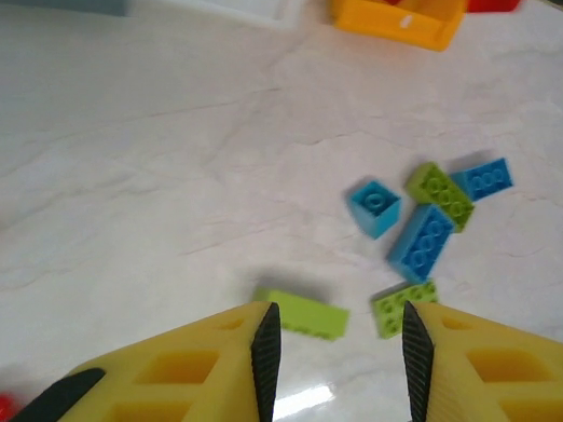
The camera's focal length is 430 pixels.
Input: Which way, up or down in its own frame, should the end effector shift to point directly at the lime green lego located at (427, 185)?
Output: Down
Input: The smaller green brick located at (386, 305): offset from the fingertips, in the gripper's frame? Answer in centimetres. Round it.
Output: Right by 4 centimetres; down by 18 centimetres; forward by 19 centimetres
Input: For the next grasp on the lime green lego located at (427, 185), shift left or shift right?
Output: Right
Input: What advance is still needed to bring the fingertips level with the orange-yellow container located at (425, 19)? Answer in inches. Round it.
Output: 13 inches
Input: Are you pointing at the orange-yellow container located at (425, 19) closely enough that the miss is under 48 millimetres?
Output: Nope
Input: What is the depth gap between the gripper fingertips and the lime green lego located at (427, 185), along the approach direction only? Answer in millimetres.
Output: 262 millimetres
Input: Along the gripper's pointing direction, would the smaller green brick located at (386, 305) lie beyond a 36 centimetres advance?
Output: Nope
